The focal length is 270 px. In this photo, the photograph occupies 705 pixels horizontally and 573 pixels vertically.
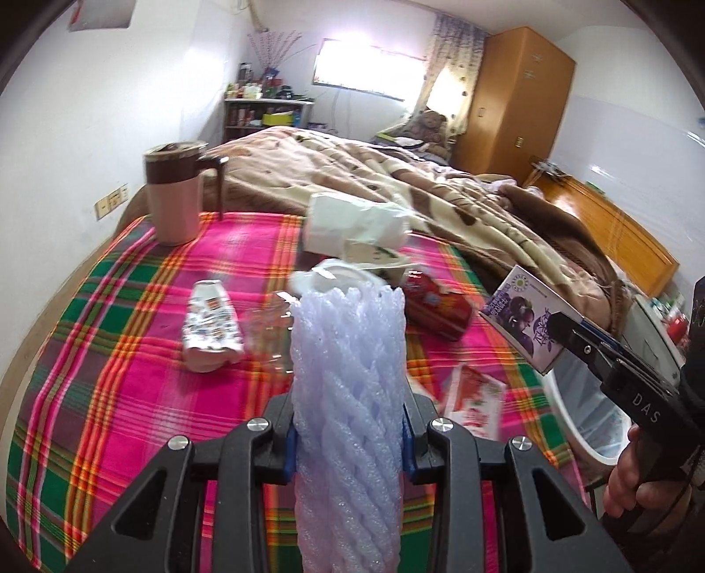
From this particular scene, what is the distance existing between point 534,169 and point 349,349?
7.533 ft

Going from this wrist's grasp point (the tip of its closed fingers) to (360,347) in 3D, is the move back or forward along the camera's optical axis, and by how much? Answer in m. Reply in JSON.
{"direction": "back", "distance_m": 0.046}

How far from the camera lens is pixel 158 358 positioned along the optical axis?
0.193m

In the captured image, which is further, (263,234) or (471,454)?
(263,234)

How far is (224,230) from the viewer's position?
357 millimetres

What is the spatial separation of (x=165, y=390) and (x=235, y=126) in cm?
240.2

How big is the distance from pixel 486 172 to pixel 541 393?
200.8cm

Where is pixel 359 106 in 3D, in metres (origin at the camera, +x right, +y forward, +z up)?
(0.101, 2.079, 1.870)

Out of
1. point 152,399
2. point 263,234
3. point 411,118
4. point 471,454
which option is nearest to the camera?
point 471,454

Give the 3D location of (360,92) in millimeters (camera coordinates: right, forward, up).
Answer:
(108, 1986, 1990)

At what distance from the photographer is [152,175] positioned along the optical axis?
24.1 centimetres

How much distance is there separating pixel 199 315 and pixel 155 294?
94 millimetres

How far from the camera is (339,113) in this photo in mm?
2118

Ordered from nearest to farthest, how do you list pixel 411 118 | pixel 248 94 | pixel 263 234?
pixel 263 234, pixel 248 94, pixel 411 118

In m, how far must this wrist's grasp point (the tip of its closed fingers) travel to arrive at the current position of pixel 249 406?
0.106

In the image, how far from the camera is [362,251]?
0.338 m

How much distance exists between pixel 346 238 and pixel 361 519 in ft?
1.019

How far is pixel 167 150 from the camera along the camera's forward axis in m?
0.244

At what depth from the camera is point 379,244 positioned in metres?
0.346

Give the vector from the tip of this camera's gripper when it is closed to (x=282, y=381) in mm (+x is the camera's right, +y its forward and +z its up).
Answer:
(-55, 83, -30)

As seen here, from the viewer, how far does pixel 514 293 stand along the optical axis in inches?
6.91

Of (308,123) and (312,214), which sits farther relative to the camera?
(308,123)

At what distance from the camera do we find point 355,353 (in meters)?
0.083

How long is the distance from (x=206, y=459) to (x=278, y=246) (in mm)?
321

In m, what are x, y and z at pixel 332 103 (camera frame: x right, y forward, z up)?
(-0.154, 2.052, 1.891)

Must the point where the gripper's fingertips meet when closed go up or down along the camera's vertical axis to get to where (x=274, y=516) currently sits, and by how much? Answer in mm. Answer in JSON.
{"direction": "down", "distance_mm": 105}
